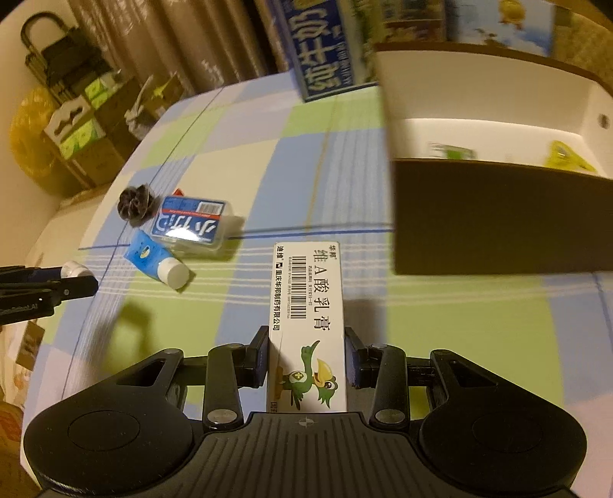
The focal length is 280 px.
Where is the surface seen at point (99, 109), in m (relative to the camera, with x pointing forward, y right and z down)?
(0.802, -0.822, -0.625)

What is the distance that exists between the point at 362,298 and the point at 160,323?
0.655 feet

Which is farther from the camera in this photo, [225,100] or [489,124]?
[225,100]

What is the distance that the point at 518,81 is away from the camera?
23.4cm

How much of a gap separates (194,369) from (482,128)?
409 millimetres

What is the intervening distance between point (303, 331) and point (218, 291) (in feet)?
0.53

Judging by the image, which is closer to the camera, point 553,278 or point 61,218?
point 553,278

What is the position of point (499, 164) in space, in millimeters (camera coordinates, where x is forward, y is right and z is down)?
(118, 101, -53)

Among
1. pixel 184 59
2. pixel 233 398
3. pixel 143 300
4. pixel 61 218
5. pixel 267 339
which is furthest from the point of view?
pixel 184 59

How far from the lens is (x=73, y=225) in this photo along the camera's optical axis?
1006mm

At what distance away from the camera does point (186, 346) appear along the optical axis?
0.794 ft

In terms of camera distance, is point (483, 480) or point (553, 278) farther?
point (553, 278)

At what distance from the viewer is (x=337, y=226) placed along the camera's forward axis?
0.899 feet

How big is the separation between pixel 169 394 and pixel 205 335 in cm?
18.8

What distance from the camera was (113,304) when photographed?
296mm

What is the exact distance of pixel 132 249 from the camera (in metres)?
0.33

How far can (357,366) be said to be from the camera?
100 millimetres

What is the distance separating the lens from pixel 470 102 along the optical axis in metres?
0.29

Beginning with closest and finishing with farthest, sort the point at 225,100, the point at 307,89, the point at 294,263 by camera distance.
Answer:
the point at 294,263 → the point at 307,89 → the point at 225,100

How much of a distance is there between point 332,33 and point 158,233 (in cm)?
37.1

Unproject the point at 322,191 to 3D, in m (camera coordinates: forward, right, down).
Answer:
(0.304, 0.018, -0.081)

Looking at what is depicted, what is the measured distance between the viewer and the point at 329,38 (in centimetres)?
33.0

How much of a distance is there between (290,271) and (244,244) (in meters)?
0.16
